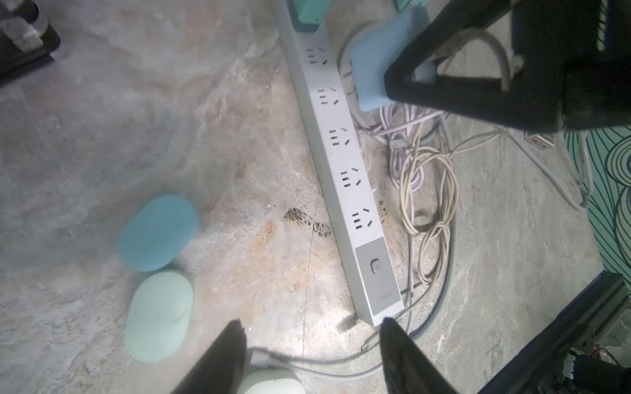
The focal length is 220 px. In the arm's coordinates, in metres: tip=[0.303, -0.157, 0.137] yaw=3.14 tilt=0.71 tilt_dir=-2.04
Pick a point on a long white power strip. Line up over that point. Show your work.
Long white power strip: pixel (331, 136)
Where the gripper would land: (262, 277)
Offset right in the image ≈ 0.063 m
Offset up in the image ≈ 0.134 m
Image right, in the arm's axes = (cos(yaw), sin(yaw)) = (cos(3.14), sin(3.14)) = (-1.000, 0.002)
Image up, in the arm's axes = (-sin(yaw), cos(yaw)) = (-0.002, -1.000)
Move = offset right · image right + offset up · image up = 0.063 · (-1.000, 0.002) + 0.134 · (-0.002, -1.000) = (-0.063, -0.134) m
New position = tip + move = (0.303, -0.157) + (-0.063, -0.134) = (0.240, -0.291) m
Distance to move = √((-0.063)² + (-0.134)²) = 0.148 m
Lined up before moving (within 0.02 m)? 0.148 ≥ 0.02, so no
